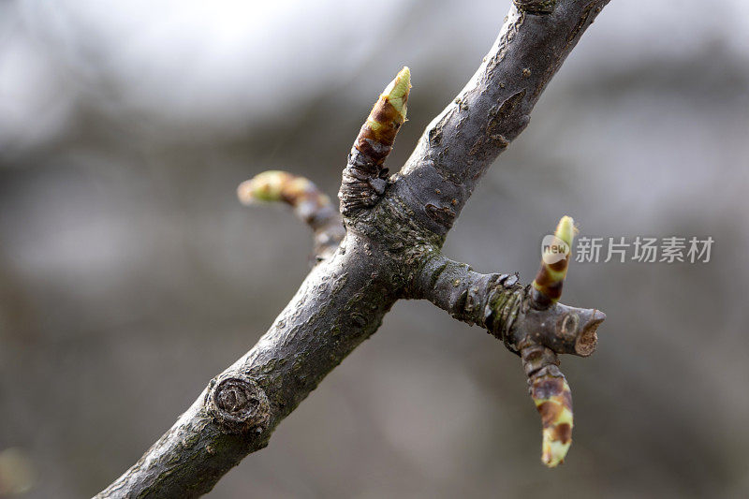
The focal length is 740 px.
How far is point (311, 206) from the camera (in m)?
0.160
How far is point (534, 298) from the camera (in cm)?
9.8
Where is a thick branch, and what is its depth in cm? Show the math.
Pixel: (268, 377)
Endpoints: (99, 495), (386, 265)
Span in the image = sqrt((386 - 99)^2 + (495 - 265)^2) = 368 px
Physical span: about 5.8 cm
Depth = focal length * physical span / span in the image = 740 * 5.8 / 368 = 11.7 cm
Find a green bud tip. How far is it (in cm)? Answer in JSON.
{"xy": [399, 91], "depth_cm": 10.2}
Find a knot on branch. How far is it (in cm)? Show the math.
Pixel: (238, 403)
Endpoints: (211, 383), (267, 424)
Span in the image = sqrt((267 - 211)^2 + (424 - 383)^2) = 69 px
Physical span: about 1.1 cm
Depth = focal length * physical span / span in the image = 740 * 1.1 / 69 = 11.8 cm
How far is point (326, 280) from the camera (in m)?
0.118
